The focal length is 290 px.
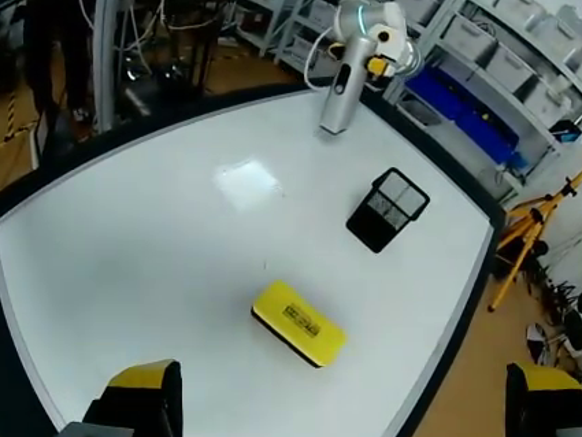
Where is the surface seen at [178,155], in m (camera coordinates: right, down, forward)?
(-0.188, -0.105, 0.446)

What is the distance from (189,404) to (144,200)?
272mm

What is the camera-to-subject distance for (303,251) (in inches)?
15.78

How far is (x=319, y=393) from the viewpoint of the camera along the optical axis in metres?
0.284

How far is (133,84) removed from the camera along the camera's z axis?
4.155ft

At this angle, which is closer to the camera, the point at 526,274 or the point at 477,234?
the point at 477,234

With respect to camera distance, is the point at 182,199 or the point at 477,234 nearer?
the point at 182,199

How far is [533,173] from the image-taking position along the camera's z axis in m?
1.560

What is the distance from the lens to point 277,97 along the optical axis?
24.92 inches

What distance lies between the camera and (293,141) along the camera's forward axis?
21.52 inches

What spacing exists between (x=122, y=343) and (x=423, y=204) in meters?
0.436

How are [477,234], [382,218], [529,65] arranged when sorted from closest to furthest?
1. [382,218]
2. [477,234]
3. [529,65]

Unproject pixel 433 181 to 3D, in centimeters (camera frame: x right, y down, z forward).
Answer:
(33.2, -9.3, 62.0)

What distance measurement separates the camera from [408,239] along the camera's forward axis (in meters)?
0.476

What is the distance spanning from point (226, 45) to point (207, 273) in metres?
2.934

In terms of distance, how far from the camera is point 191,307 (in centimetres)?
31.0

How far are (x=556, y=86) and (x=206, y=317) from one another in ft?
6.515

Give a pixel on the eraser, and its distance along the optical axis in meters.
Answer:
(297, 322), 0.307 meters
